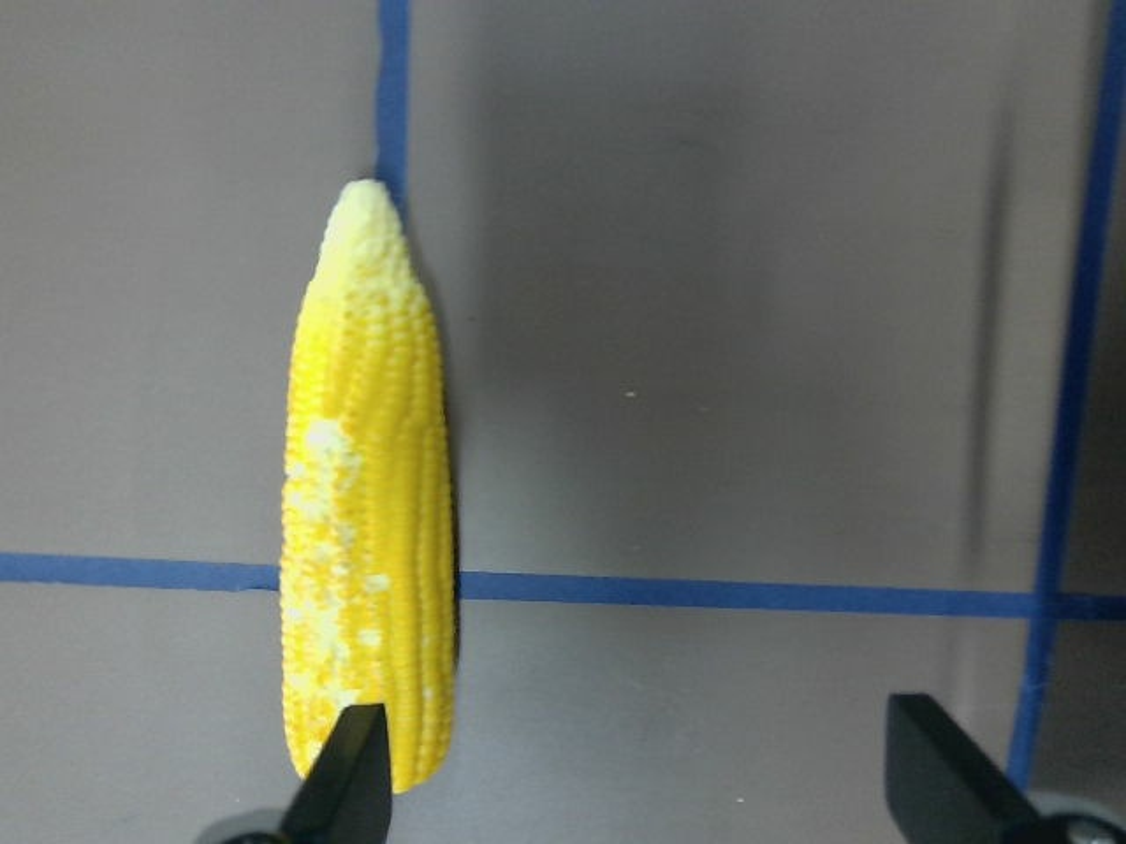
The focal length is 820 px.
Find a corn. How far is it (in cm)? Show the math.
Location: (365, 496)
Opposite edges: (284, 487), (449, 487)
Apparent size = 449 − 284 = 165 px
Actual size ≈ 4.7 cm
Distance from the camera = focal length × actual size / apparent size = 820 × 4.7 / 165 = 23.4 cm
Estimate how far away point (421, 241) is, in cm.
26.7
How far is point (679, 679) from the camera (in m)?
0.300
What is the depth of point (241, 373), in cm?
26.8
